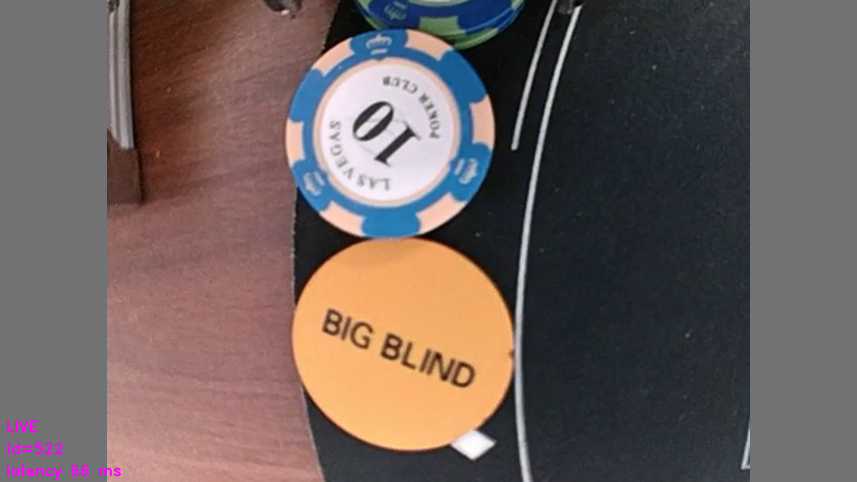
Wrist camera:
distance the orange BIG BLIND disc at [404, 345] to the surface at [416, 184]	4 centimetres
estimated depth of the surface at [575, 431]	10 centimetres
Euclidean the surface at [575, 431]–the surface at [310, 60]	10 centimetres
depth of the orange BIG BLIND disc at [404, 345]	10 centimetres
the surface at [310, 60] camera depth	11 centimetres
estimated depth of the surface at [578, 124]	10 centimetres
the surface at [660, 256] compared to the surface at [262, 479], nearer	The surface at [660, 256]
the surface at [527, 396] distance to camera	10 centimetres
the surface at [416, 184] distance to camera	9 centimetres
